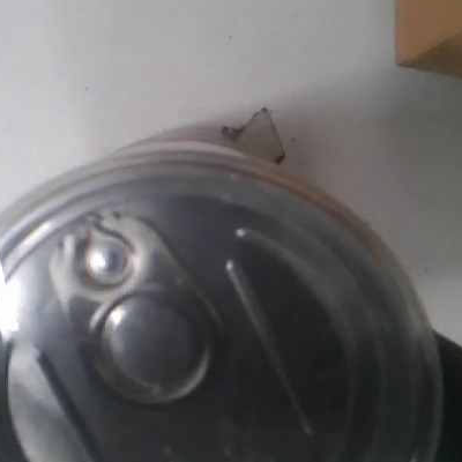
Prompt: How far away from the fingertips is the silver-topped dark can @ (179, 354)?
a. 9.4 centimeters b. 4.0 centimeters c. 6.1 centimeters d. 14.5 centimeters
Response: b. 4.0 centimeters

